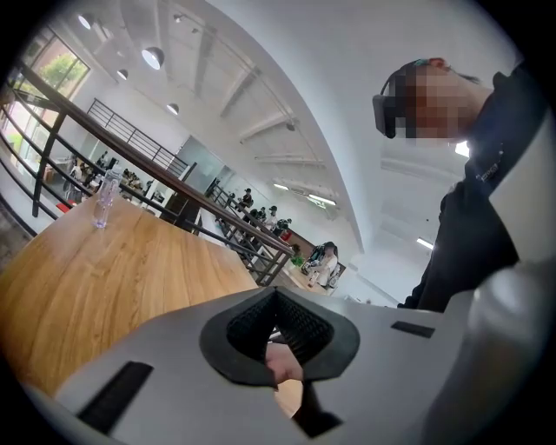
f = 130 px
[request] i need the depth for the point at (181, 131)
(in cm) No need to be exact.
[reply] 395 cm
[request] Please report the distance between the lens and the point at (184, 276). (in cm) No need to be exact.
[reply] 43 cm
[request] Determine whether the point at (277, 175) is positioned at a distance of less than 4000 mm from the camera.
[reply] no
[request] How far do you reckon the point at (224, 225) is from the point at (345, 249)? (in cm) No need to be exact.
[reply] 391 cm
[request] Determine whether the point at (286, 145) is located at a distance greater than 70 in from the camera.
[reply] yes
